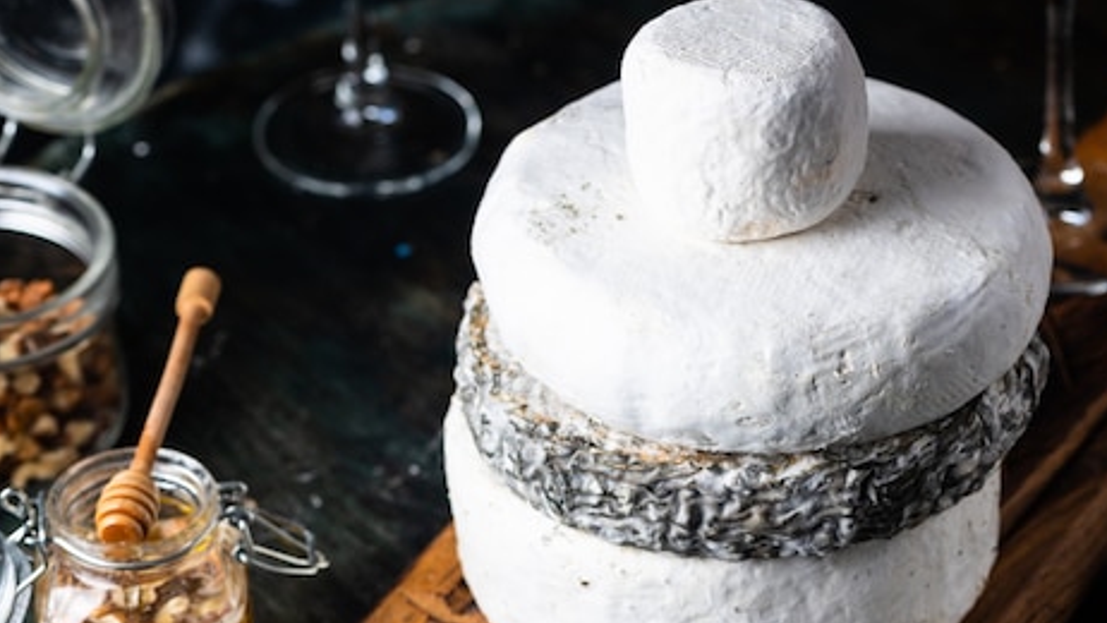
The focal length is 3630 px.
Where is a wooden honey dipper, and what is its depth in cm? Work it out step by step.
Location: (137, 480)
Opposite edges: (116, 542), (207, 269)
Size in pixels = √((207 - 116)² + (542 - 269)²) = 288 px
Physical size ≈ 9.5 cm
Distance from the camera = focal length · physical size / size in pixels = 3630 · 9.5 / 288 = 119.7 cm
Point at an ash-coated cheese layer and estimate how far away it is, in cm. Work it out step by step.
Location: (729, 482)
Opposite edges: (480, 449), (983, 478)
Size in pixels = √((983 - 480)² + (478 - 449)²) = 504 px
Physical size ≈ 16.0 cm
Distance from the camera = focal length · physical size / size in pixels = 3630 · 16.0 / 504 = 115.2 cm
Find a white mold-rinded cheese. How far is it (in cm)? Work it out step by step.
Location: (765, 300)
Opposite edges: (487, 286), (1048, 286)
Size in pixels = 1048 - 487 = 561 px
Physical size ≈ 17.6 cm
Distance from the camera = focal length · physical size / size in pixels = 3630 · 17.6 / 561 = 113.9 cm
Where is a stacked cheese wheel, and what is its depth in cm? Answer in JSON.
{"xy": [741, 365], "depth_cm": 111.5}
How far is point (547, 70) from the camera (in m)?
1.605
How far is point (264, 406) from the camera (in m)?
1.402
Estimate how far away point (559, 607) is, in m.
1.197
